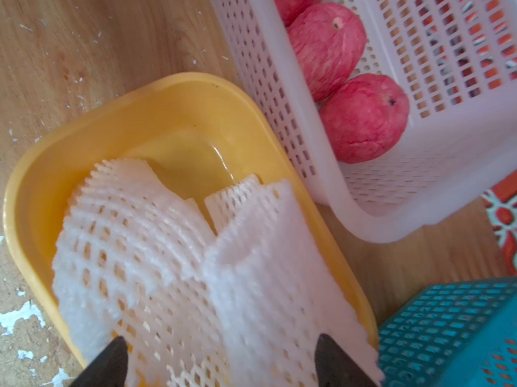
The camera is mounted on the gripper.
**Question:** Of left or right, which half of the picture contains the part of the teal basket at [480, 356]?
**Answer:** Right

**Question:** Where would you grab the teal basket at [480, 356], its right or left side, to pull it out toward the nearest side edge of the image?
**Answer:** Right

